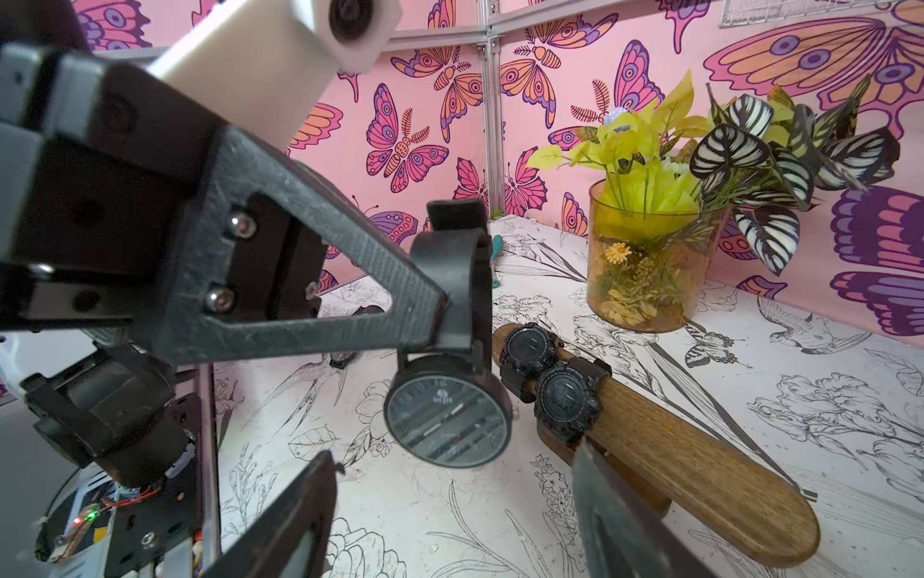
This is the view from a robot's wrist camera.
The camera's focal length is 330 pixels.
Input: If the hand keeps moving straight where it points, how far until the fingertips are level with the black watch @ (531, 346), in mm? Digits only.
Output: 195
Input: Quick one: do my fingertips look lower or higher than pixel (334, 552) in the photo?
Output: higher
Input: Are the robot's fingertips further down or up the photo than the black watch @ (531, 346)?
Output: down
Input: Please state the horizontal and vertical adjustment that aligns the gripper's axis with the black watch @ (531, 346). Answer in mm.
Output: 73 right, 103 down
